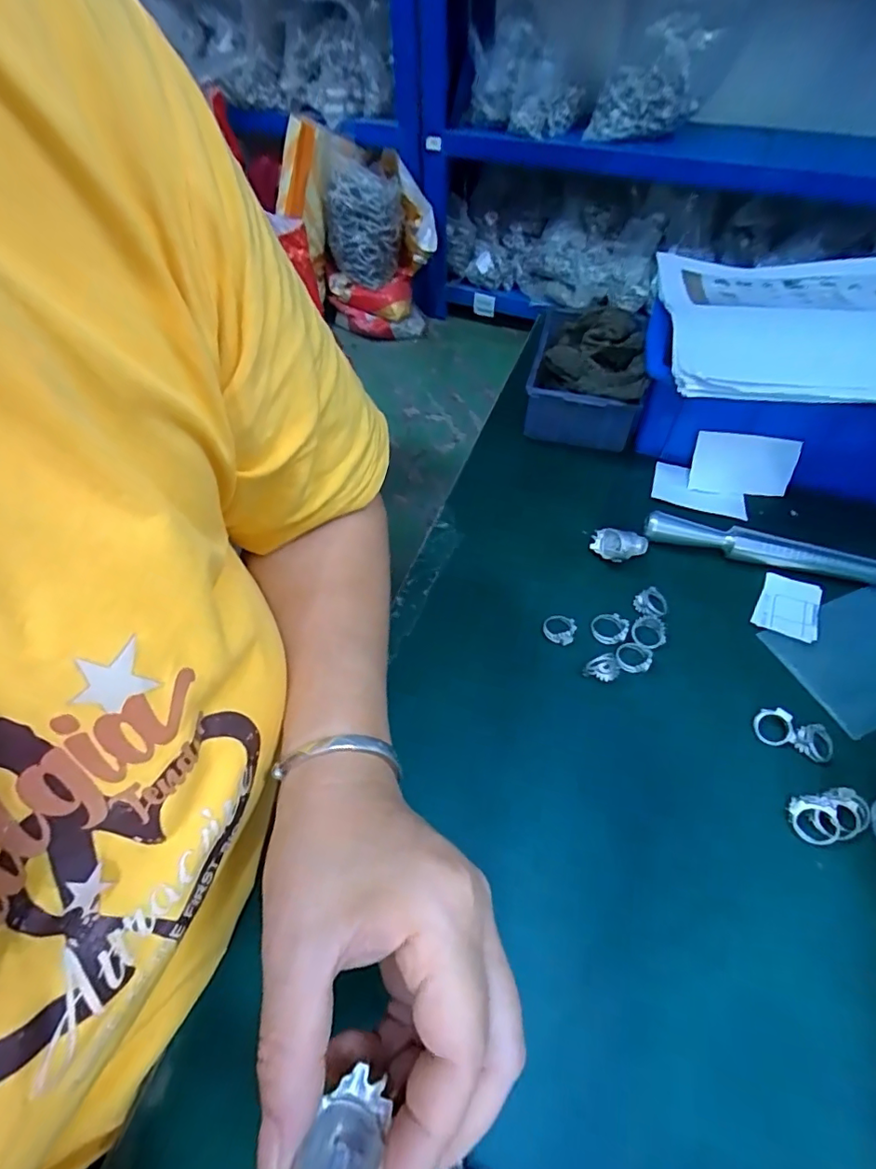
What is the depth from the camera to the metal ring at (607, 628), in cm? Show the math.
Edges: (590, 630), (629, 630)
True span across the line of sight ≈ 2.7 cm
Span in the image = 629 − 590 = 39 px
Focal length ≈ 530 px
Distance from the camera = focal length × true span ÷ span in the image = 530 × 2.7 ÷ 39 = 36.7 cm
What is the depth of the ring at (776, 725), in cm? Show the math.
Edges: (751, 727), (795, 727)
True span across the line of sight ≈ 2.6 cm
Span in the image = 795 − 751 = 44 px
Distance from the camera = focal length × true span ÷ span in the image = 530 × 2.6 ÷ 44 = 31.3 cm
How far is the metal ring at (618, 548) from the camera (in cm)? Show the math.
Edges: (590, 540), (647, 551)
True span across the line of sight ≈ 4.2 cm
Span in the image = √((647 − 590)² + (551 − 540)²) = 58 px
Distance from the camera = focal length × true span ÷ span in the image = 530 × 4.2 ÷ 58 = 38.4 cm
